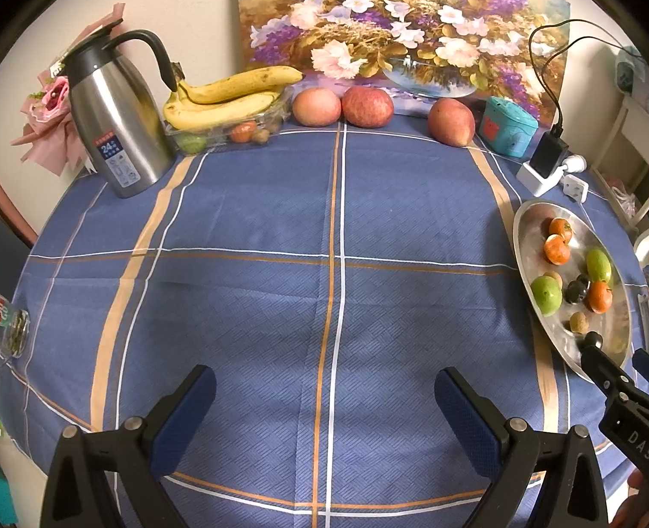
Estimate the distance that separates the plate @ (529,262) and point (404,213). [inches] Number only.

6.2

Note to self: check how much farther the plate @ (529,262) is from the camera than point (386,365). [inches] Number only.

1.8

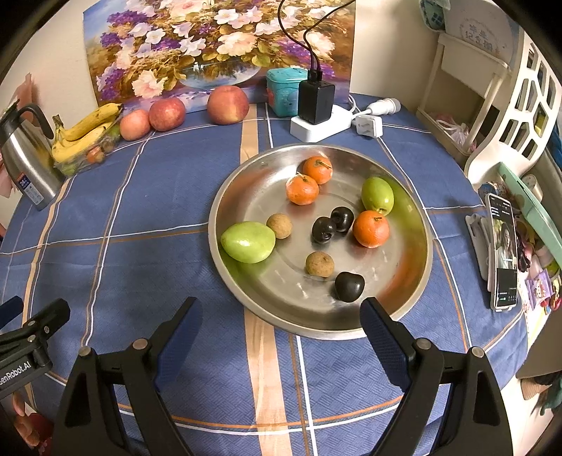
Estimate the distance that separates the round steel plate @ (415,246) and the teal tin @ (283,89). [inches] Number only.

12.6

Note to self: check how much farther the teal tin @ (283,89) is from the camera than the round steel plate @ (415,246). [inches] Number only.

4.0

